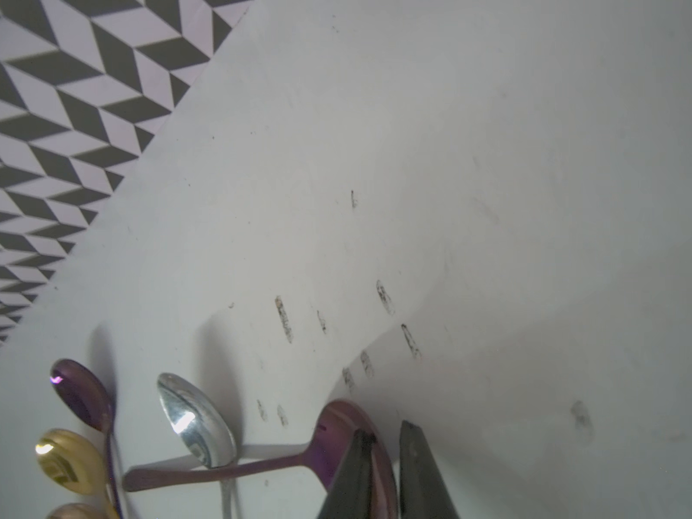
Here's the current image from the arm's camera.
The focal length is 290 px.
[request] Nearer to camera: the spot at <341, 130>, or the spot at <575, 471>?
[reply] the spot at <575, 471>
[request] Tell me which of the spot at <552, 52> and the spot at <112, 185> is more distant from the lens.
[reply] the spot at <112, 185>
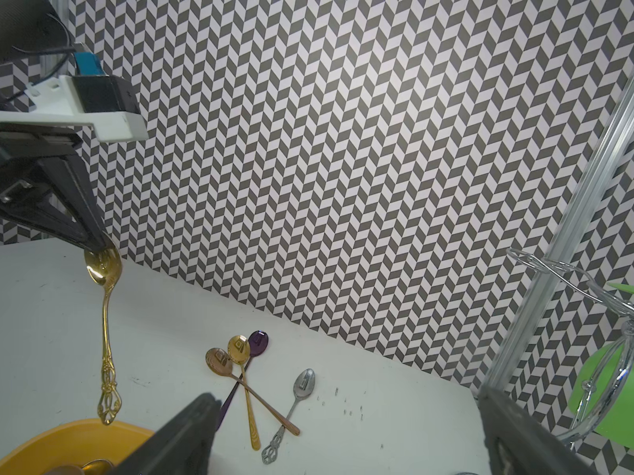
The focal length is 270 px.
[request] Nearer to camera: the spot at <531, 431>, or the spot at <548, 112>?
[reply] the spot at <531, 431>
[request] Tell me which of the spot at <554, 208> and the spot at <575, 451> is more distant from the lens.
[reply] the spot at <554, 208>
